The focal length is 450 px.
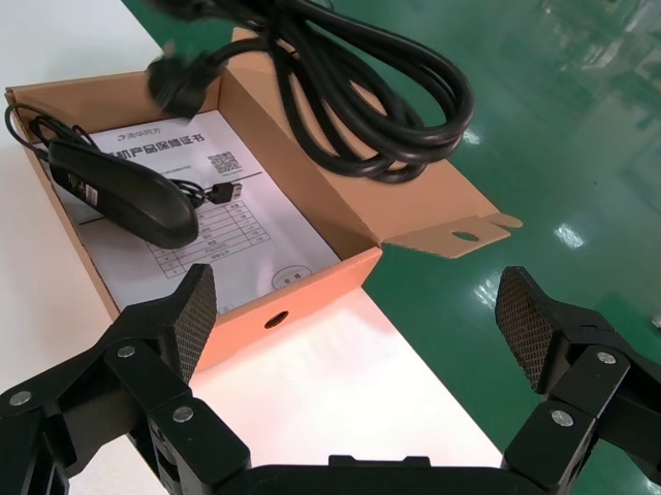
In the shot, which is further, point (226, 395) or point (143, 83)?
point (143, 83)

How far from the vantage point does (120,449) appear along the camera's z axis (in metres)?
0.244

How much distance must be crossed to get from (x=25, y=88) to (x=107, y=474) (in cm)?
26.3

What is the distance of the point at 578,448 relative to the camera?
0.074 meters

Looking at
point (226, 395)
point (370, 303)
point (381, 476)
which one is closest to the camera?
point (381, 476)

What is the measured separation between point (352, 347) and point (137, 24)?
449 mm

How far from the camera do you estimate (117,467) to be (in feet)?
0.783

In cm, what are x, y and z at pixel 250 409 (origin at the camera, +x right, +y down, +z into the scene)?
(-5.0, 10.1, 27.8)

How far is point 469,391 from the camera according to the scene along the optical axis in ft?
1.100

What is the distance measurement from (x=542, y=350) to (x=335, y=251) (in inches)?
9.64

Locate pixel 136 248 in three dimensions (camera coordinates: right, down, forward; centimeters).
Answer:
(-13.7, 0.0, 31.8)

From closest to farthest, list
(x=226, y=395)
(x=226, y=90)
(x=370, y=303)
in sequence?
(x=226, y=395)
(x=370, y=303)
(x=226, y=90)

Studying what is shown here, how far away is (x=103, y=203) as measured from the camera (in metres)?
0.286

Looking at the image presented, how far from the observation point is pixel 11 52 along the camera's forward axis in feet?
1.371

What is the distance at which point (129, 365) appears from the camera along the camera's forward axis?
9.3 centimetres

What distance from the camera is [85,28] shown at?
47.9 cm

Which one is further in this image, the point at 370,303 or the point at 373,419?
the point at 370,303

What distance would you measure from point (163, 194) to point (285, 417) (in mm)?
159

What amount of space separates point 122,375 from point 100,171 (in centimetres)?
22.2

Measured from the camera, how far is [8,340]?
26.0 cm

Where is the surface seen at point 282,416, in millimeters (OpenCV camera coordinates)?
(-30, 106, 281)

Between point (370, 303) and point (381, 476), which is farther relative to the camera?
point (370, 303)

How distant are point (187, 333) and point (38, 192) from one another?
0.926 feet
